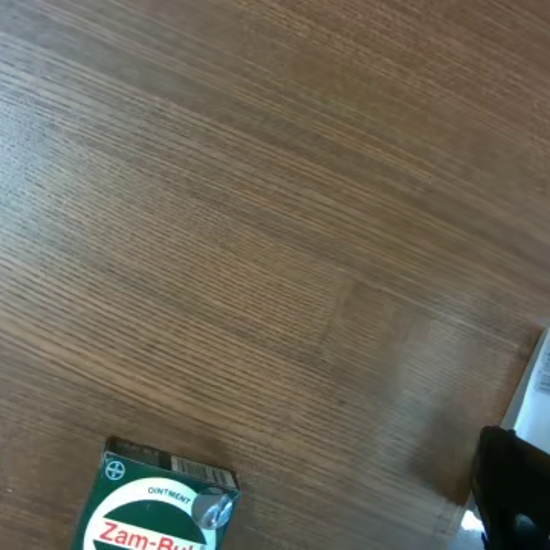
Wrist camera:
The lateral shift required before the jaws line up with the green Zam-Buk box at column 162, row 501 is 3 cm left.
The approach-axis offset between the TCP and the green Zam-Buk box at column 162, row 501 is 7 cm.
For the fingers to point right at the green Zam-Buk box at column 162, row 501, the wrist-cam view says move down.
